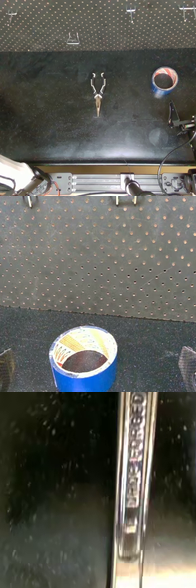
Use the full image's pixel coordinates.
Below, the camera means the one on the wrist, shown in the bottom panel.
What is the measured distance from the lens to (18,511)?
4.41 inches

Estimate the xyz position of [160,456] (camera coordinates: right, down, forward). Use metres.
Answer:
(0.023, -0.012, 0.099)

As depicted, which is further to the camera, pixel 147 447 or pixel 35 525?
pixel 35 525

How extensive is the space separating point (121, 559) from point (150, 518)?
0.070 feet

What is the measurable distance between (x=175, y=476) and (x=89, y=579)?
0.203ft

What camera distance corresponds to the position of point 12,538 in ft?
0.39

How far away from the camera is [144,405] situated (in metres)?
0.09

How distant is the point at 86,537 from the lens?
0.379 feet

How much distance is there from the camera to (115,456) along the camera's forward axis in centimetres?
10.0

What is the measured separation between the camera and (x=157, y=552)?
0.383 feet

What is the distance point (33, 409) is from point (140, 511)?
55 mm

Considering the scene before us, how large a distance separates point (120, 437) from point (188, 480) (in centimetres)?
3.3

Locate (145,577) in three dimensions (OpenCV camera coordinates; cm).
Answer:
(2.2, 4.0, 12.3)

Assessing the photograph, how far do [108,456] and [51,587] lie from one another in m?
0.07

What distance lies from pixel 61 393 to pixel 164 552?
7.8 centimetres

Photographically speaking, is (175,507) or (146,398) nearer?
(146,398)

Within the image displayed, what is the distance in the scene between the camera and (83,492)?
10.7cm

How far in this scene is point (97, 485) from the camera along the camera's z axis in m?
0.10

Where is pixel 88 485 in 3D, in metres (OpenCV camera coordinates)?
(-0.004, -0.002, 0.106)

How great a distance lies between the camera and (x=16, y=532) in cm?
11.6
